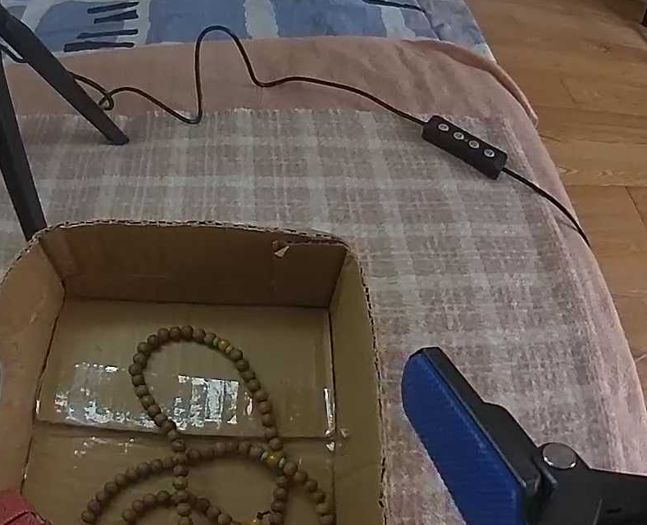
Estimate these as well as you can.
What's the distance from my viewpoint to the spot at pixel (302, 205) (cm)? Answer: Looks like 33.9 cm.
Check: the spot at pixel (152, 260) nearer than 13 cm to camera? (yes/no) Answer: no
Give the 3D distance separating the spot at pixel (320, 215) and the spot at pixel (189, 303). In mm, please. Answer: Just about 107 mm.
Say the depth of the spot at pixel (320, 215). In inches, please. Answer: I'd estimate 13.2 in.
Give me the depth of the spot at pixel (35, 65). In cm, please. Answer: It's about 25.6 cm away.
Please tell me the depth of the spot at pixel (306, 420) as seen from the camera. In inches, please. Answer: Close to 9.8 in.
